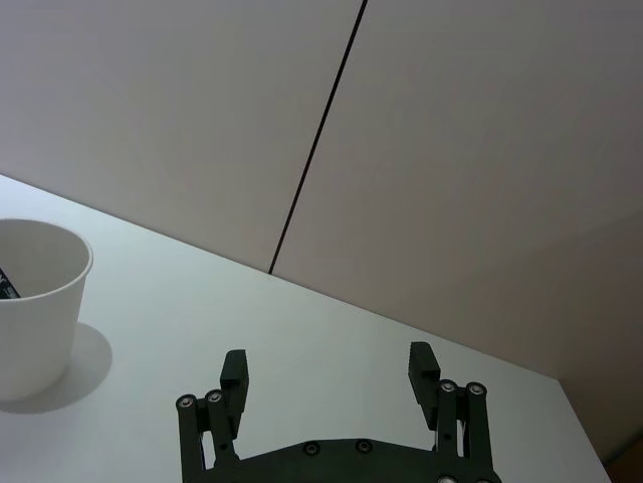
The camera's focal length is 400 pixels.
1. In terms of distance to the camera, which is greater: the spot at [209, 234] or the spot at [96, 359]? Reply in plain English.
The spot at [209, 234] is the farther one.
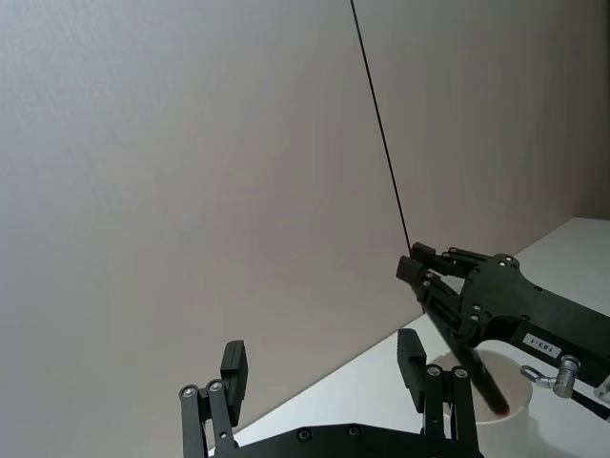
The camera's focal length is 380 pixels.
2. In terms of distance to the camera, which is greater: the spot at [497, 428] or the spot at [357, 52]? Reply in plain English.
The spot at [357, 52] is the farther one.
